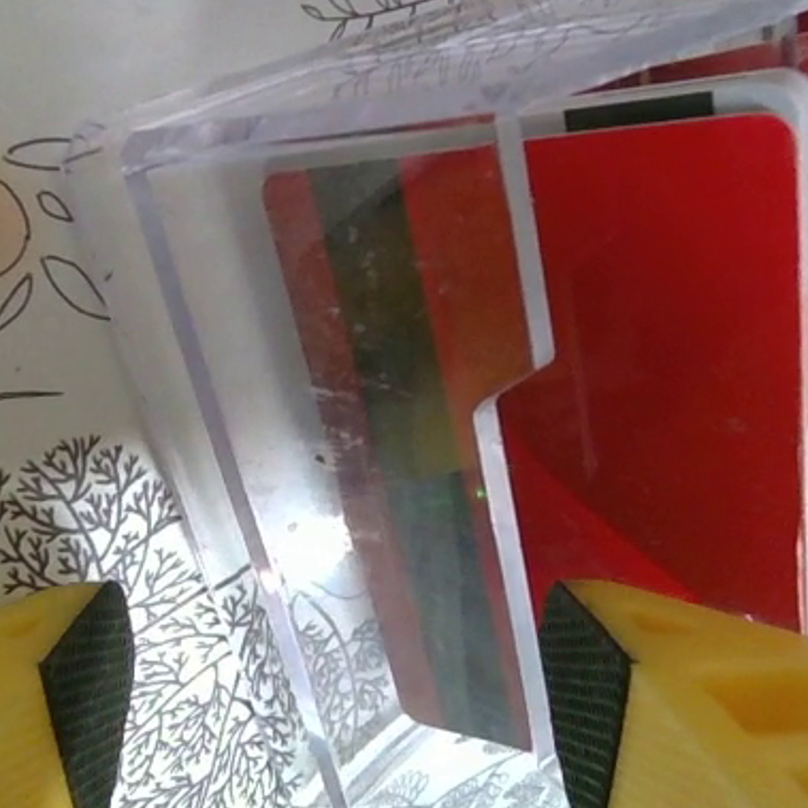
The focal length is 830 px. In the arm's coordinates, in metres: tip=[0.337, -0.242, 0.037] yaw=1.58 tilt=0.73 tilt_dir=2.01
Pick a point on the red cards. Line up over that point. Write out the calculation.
Red cards: pixel (657, 357)
Spot straight below the gripper: (240, 557)
Gap right in the image ≈ 0.018 m
Gap up in the image ≈ 0.032 m
Image right, in the arm's axes = (cos(yaw), sin(yaw)) = (cos(1.58), sin(1.58)) = (-0.009, 1.000)
Image up, in the arm's axes = (-sin(yaw), cos(yaw)) = (-1.000, -0.009)
Move = gap right × image right + gap up × image up = 0.018 × (-0.009, 1.000) + 0.032 × (-1.000, -0.009) = (-0.032, 0.018) m
Goal = tip + move = (0.337, -0.242) + (-0.032, 0.018) = (0.305, -0.224) m
Distance to move = √((-0.032)² + 0.018²) = 0.037 m
Lined up to begin with (within 0.02 m)? 0.037 ≥ 0.02, so no
